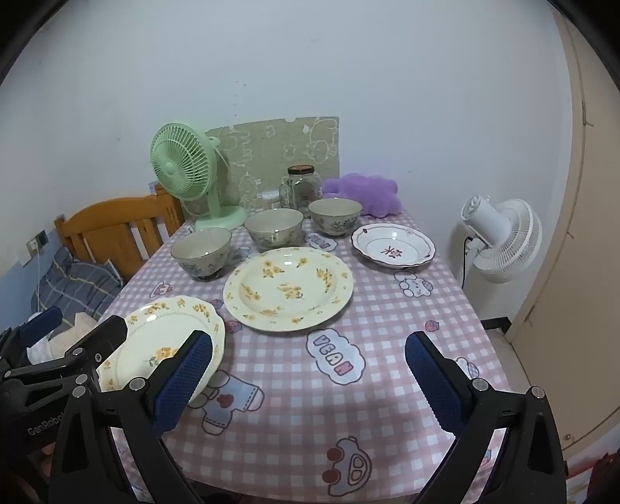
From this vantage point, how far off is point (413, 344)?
10.1 cm.
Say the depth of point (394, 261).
45.0 cm.
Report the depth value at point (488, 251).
57.9 cm.
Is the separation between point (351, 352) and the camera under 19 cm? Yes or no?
No.
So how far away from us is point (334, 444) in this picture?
19.4 cm.
